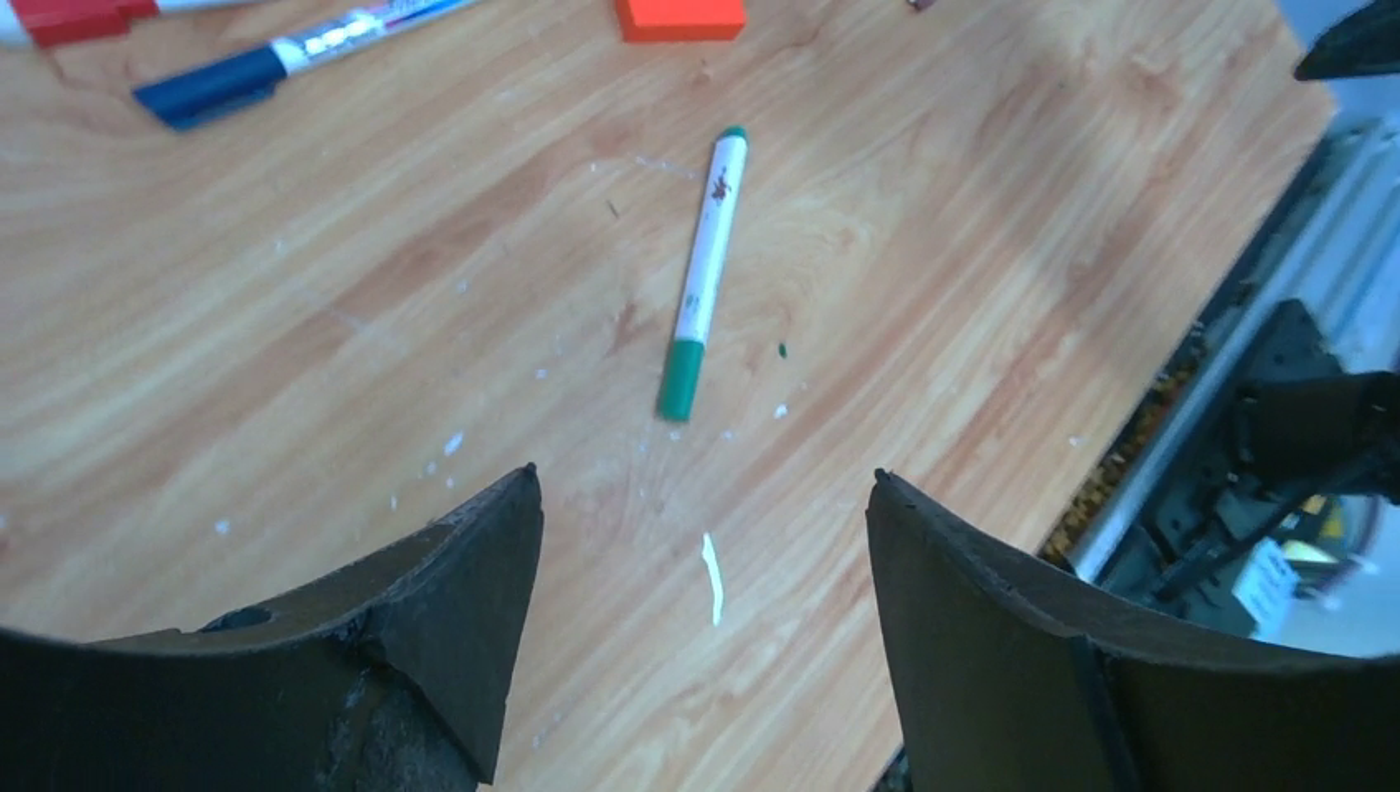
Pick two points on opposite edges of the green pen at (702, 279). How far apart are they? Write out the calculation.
True size: about 12.0 cm
Endpoints: (672, 419), (737, 127)
Size in the image = sqrt((737 - 672)^2 + (419 - 127)^2) = 299 px
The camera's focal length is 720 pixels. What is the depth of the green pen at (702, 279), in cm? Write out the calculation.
Distance = focal length * true size / size in the image = 720 * 12.0 / 299 = 28.9 cm
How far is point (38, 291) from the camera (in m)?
0.202
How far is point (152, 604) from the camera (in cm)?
20.3
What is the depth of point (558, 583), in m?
0.249
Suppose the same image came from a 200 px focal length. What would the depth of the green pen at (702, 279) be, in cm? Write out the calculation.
Distance = focal length * true size / size in the image = 200 * 12.0 / 299 = 8.0 cm
